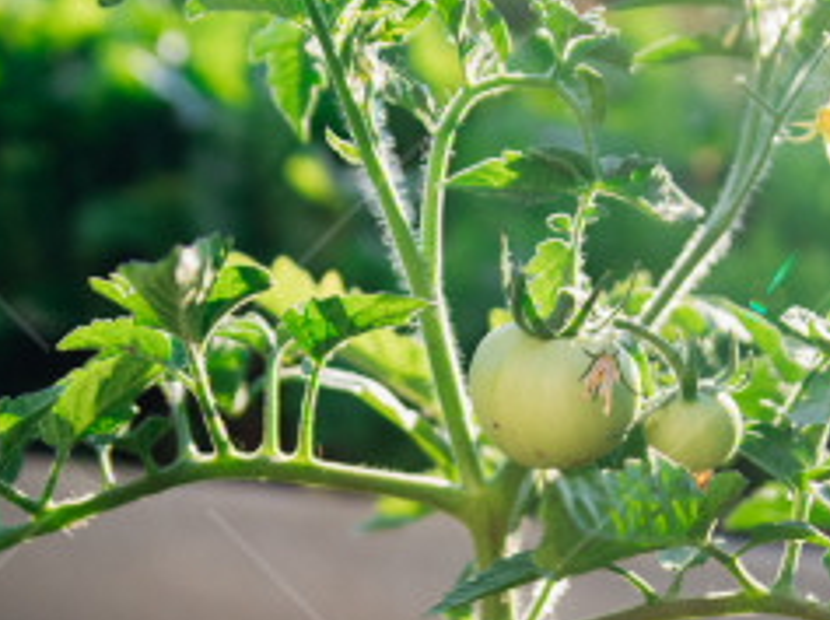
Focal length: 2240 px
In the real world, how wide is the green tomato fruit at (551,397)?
4 cm
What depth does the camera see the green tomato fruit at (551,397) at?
57 cm
